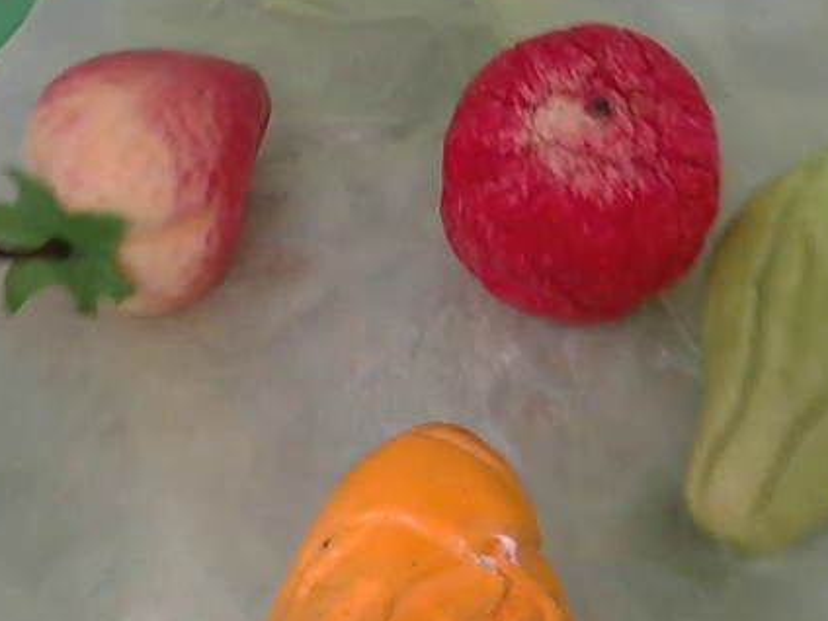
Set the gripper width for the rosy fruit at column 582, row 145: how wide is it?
5.9 centimetres
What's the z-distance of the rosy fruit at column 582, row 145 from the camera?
15.6 centimetres
